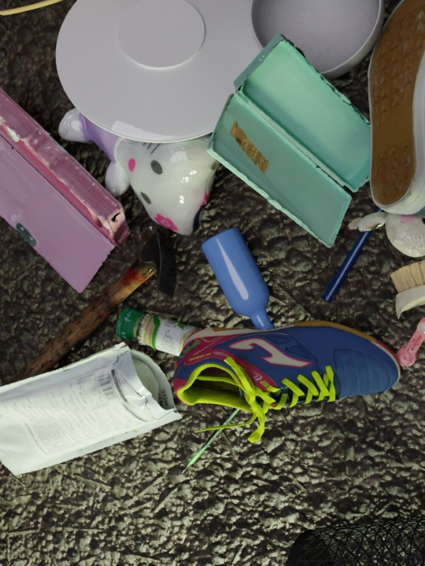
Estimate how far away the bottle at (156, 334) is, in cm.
85.5
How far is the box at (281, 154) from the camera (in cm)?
71.5
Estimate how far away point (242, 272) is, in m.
0.788
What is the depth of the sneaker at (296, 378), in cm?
77.1
